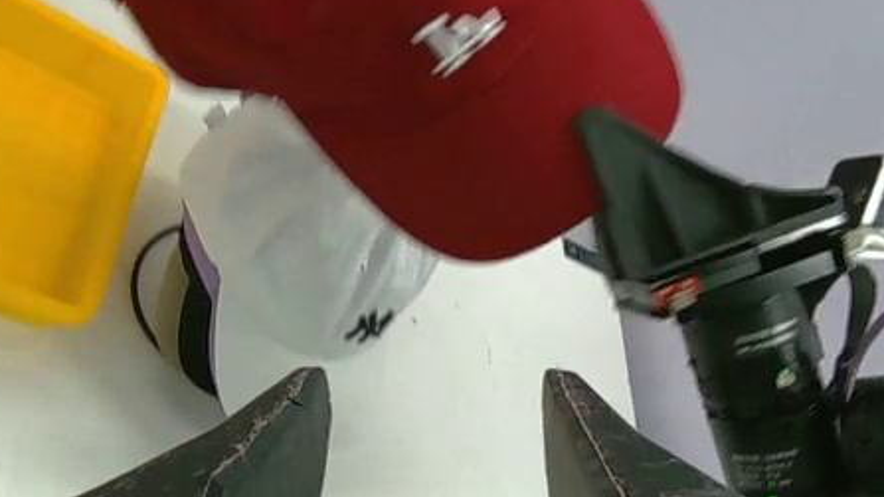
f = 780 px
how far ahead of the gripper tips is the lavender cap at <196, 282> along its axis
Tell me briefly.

The approach depth from the fingertips to the lavender cap at <196, 282> is about 0.271 metres.

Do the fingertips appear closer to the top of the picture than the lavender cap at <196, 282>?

No.

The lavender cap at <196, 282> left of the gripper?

yes

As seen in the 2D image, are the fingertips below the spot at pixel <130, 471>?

No.

